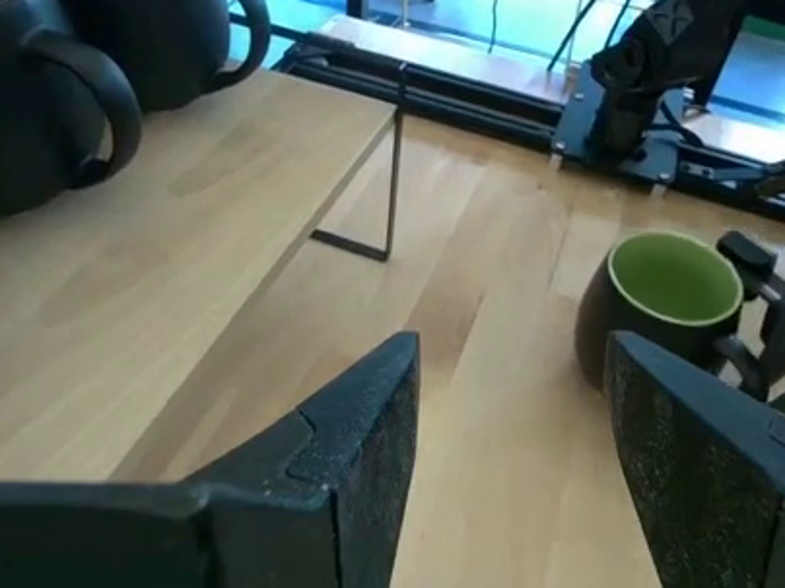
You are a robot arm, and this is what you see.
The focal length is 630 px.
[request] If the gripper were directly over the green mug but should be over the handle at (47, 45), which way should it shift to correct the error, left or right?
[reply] left
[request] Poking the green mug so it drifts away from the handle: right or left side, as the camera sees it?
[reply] left
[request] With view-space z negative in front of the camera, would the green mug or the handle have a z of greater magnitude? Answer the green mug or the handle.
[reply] the green mug
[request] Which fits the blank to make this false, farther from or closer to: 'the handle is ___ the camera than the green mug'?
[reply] farther from
